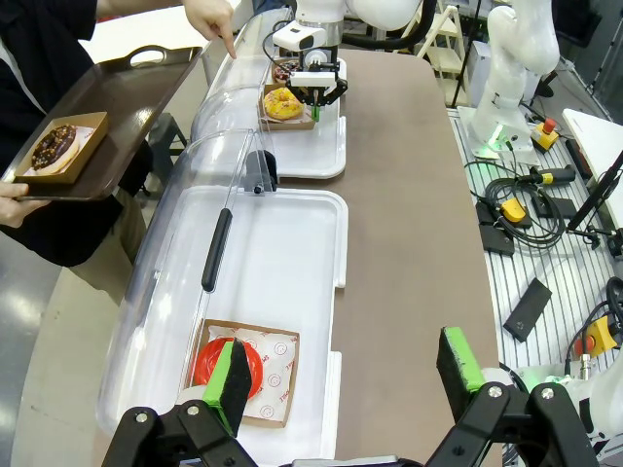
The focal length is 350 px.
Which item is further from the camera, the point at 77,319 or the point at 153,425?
the point at 77,319

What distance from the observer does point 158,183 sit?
1.715 meters

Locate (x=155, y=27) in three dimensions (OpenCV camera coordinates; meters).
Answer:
(-0.648, -0.878, 1.190)

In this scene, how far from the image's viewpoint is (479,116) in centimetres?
89.8

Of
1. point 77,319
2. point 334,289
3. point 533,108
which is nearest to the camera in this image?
point 334,289

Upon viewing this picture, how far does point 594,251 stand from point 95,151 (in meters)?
1.101

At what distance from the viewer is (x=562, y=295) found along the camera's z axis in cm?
67.3

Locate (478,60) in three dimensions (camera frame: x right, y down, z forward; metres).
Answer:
(0.998, -1.057, 1.755)

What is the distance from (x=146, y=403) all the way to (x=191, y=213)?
0.336 m

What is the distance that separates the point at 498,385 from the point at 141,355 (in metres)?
0.501

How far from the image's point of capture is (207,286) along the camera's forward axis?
12.76 inches

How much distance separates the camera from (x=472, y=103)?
77.25 inches

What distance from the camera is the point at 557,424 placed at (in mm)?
69

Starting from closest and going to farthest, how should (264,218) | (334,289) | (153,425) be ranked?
1. (153,425)
2. (334,289)
3. (264,218)

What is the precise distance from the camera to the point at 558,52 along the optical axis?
59.2cm

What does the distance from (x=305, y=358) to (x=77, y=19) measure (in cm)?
70.4

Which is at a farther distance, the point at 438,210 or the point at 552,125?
the point at 552,125

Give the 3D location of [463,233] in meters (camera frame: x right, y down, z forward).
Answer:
(0.274, -0.008, 0.593)

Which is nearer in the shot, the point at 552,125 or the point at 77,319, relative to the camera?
the point at 552,125

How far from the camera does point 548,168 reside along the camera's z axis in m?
0.832

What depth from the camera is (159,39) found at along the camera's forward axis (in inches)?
43.64

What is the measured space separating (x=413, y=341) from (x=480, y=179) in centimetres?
57.4

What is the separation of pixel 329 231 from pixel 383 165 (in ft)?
0.645
